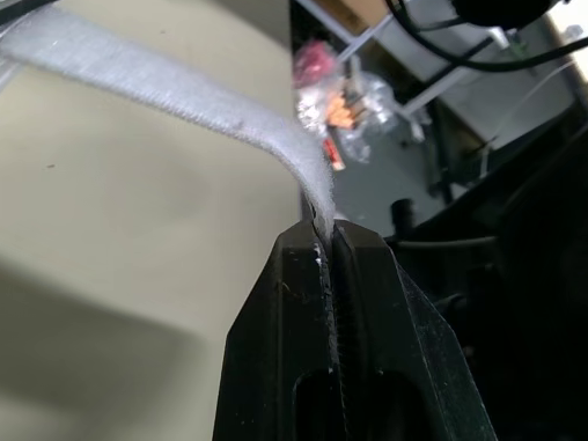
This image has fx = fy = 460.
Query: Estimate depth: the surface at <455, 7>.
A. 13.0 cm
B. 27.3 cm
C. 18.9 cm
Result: B.
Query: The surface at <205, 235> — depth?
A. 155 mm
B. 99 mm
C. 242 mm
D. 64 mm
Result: A.
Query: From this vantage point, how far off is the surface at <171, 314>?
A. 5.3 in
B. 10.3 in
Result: A.
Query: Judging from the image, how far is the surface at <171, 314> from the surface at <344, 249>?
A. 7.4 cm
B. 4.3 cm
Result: A.
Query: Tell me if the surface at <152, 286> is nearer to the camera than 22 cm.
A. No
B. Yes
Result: B.
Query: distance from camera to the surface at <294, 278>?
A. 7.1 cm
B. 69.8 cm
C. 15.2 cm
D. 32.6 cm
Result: A.
